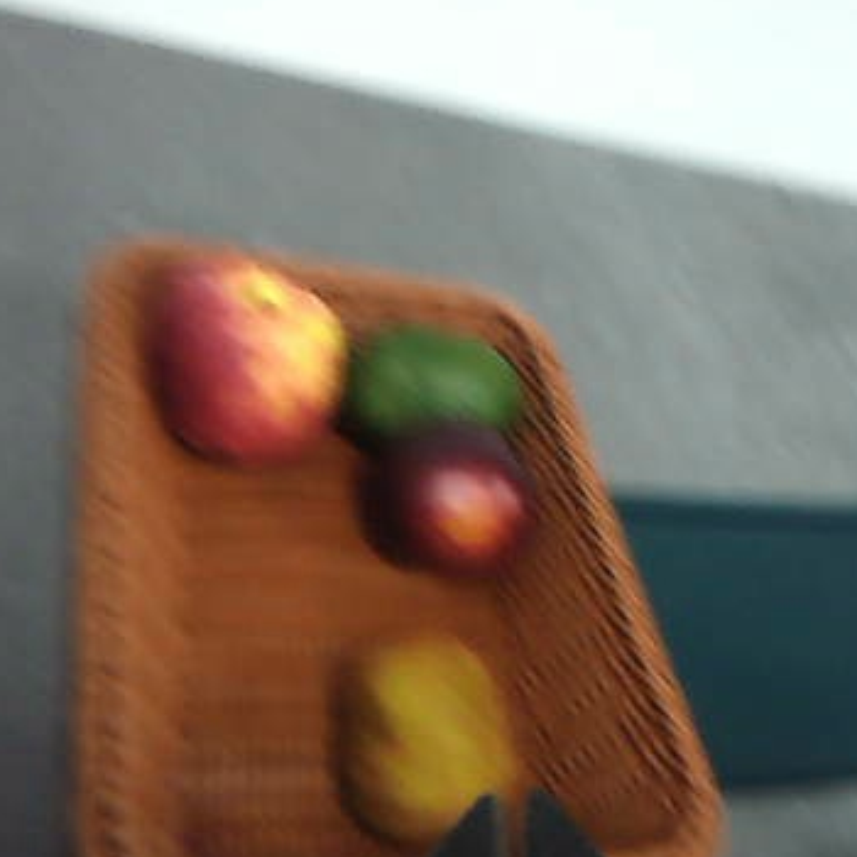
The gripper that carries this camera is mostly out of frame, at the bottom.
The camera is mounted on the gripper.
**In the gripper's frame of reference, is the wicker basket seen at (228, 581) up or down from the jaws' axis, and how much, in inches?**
3.2 inches down

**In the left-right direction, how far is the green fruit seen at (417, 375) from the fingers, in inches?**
1.6 inches left

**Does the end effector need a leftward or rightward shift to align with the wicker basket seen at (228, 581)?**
Left

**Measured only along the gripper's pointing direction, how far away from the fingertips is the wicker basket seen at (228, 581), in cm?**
28.1 centimetres

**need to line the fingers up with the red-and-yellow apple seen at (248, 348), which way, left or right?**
Left

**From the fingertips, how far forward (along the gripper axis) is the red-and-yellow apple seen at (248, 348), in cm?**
30.6 centimetres

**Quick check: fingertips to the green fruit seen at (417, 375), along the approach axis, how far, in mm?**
350 millimetres

